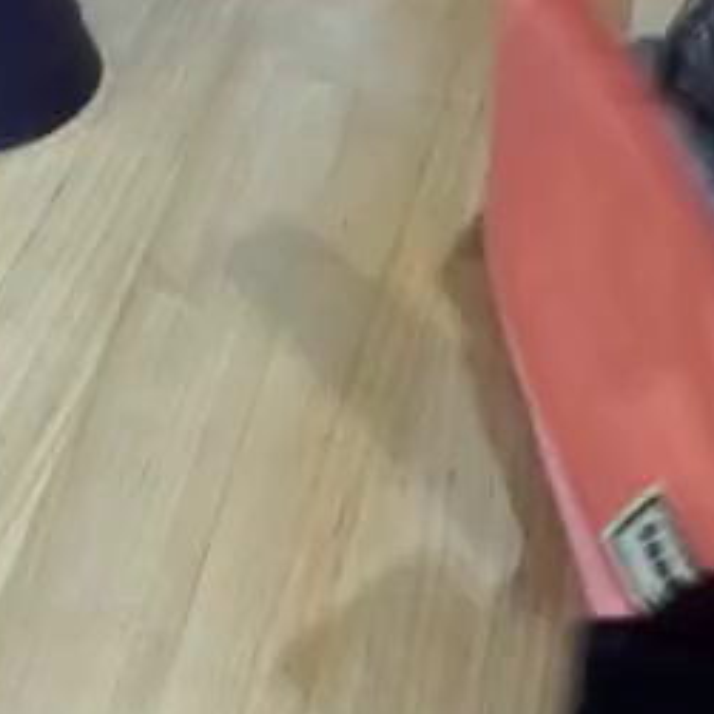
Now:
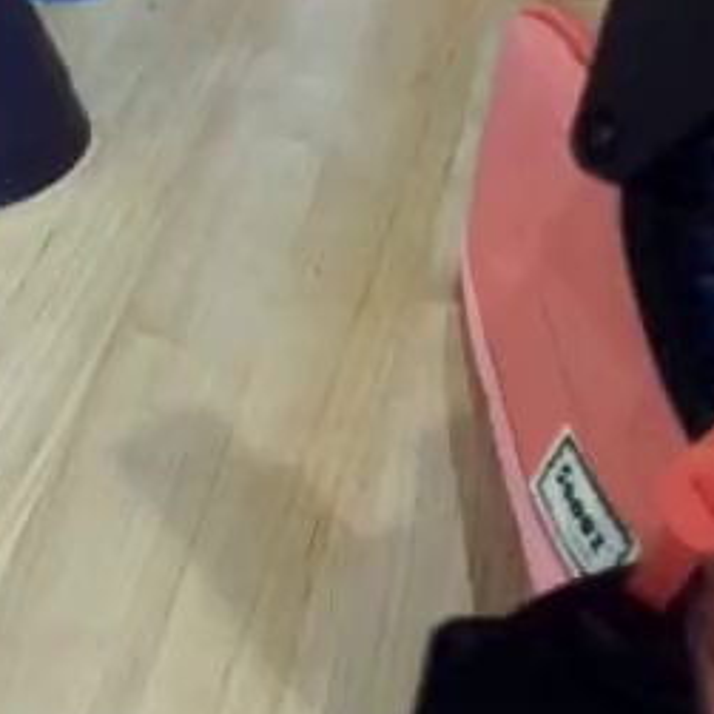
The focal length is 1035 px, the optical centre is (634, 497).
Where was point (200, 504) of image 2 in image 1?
[225, 475]
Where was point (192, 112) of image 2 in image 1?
[208, 47]
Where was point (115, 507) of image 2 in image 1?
[136, 477]
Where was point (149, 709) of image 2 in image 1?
[175, 693]
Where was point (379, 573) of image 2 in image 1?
[412, 551]
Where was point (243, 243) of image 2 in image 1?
[265, 192]
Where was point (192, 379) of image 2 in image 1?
[213, 340]
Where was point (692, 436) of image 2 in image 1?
moved
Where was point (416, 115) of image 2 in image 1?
[446, 54]
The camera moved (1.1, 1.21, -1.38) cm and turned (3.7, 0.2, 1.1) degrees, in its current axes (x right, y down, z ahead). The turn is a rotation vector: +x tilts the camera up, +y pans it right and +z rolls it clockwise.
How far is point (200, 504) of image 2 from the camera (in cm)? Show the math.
In image 1: (225, 475)
Lens distortion: small
Corrected for the turn = (225, 475) rotated by (-3.7, -0.2, -1.1) degrees = (221, 550)
Parallax in y = 550 − 504 = 46 px
Pixels from centre = 550 − 497 = 53 px
Depth = (focal length × move down − pixels from centre × move ahead) / parallax = (1035 × 1.21 − 53 × (-1.38)) / 46 = (1252.35 − (-73.14)) / 46 = 1325.49 / 46 = 28.8 cm
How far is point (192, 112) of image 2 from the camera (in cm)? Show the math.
In image 1: (208, 47)
Lens distortion: small
Corrected for the turn = (208, 47) rotated by (-3.7, -0.2, -1.1) degrees = (207, 132)
Parallax in y = 132 − 112 = 20 px
Pixels from centre = 132 − 497 = -365 px
Depth = (focal length × move down − pixels from centre × move ahead) / parallax = (1035 × 1.21 − (-365) × (-1.38)) / 20 = (1252.35 − 503.7) / 20 = 748.65 / 20 = 37.4 cm
